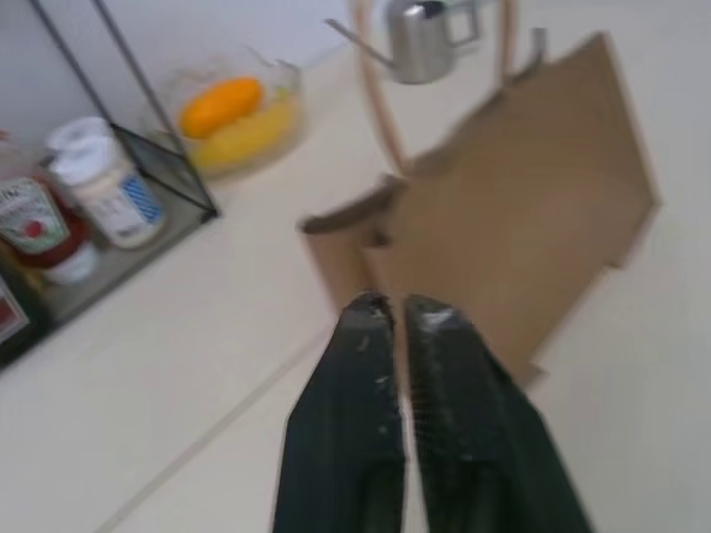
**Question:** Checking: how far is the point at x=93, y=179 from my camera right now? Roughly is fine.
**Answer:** 42 centimeters.

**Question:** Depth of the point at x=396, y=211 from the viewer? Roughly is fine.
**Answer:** 20 centimeters.

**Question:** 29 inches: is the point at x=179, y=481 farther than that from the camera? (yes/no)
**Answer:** No.

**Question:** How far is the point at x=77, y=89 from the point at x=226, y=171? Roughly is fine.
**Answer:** 18 centimeters.

